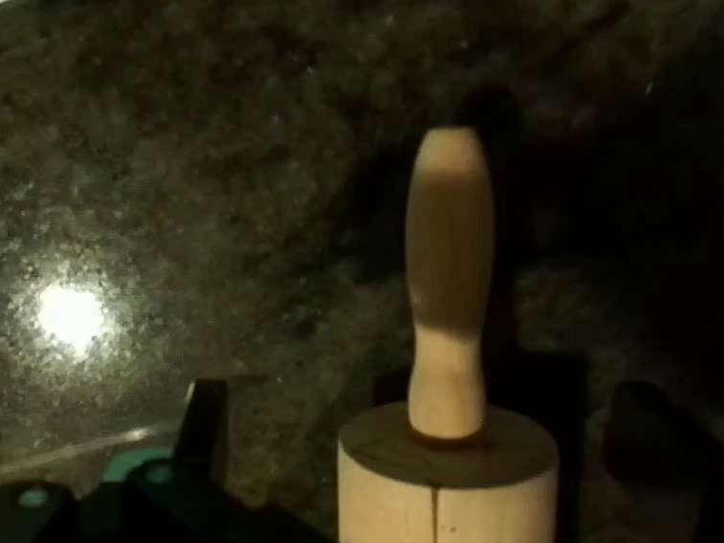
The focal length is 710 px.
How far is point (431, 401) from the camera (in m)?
0.20
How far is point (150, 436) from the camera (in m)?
0.25
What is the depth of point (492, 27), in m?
0.20
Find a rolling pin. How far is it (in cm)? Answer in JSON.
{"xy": [465, 503], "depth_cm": 17.8}
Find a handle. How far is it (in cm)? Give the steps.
Location: (449, 217)
Opposite edges: (449, 128), (449, 439)
Size in the image = 439 - 128 = 311 px
Real size ≈ 8.7 cm
Depth = focal length × real size / size in the image = 710 × 8.7 / 311 = 19.9 cm
